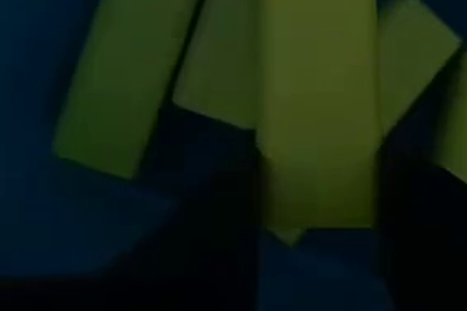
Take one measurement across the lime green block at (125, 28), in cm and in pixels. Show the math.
True size ≈ 2.3 cm
Edges: (95, 18), (180, 48)
Size in pixels = √((180 - 95)² + (48 - 18)²) = 90 px
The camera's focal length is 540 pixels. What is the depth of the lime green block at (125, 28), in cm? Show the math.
Depth = focal length × true size / size in pixels = 540 × 2.3 / 90 = 13.8 cm
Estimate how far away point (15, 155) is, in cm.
16.0
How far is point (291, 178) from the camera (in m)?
0.10
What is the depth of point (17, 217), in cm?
16.0
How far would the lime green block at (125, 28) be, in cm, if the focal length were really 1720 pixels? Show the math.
Depth = focal length × true size / size in pixels = 1720 × 2.3 / 90 = 44.0 cm
